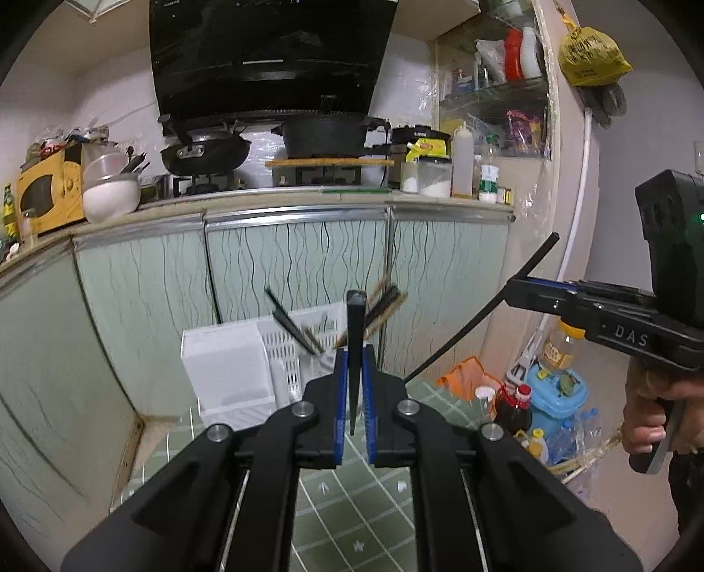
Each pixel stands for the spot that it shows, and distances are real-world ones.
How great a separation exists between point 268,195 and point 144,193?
464mm

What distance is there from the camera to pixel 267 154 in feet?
3.320

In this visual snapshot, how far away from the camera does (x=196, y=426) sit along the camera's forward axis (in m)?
0.363

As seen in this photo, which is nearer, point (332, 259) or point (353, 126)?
point (332, 259)

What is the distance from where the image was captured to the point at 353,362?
0.113m

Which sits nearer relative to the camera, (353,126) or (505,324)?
(353,126)

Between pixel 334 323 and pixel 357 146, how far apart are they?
2.135 ft

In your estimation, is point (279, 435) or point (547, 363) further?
point (547, 363)

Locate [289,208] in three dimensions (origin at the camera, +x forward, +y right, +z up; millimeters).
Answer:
(589, -143, 191)

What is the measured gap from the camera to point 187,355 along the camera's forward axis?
0.878ft

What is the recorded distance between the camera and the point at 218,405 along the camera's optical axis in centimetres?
30.4

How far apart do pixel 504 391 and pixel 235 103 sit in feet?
4.534

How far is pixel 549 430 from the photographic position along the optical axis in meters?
0.614

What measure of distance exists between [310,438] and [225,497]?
3.2 cm

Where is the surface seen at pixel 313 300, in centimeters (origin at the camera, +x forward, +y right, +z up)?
(69.5, -9.7, -2.3)

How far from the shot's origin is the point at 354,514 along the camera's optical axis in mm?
261

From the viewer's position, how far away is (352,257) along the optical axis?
2.209 feet

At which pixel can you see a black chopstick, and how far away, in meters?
(354, 343), 0.107 meters

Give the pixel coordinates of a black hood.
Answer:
(269, 57)
